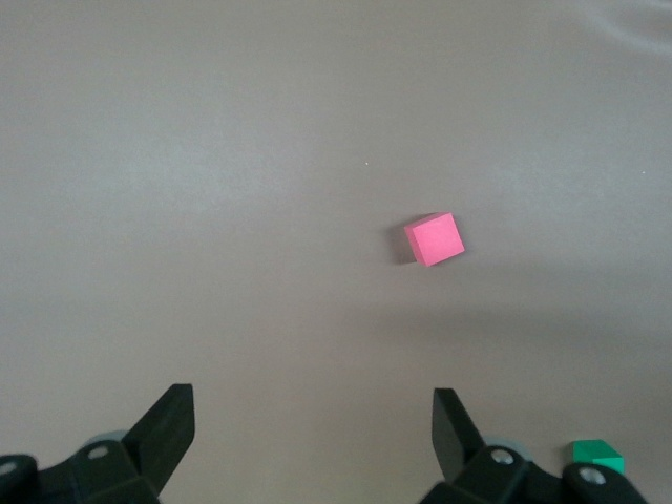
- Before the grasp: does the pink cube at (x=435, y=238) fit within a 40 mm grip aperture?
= No
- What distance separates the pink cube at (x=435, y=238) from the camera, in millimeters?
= 574
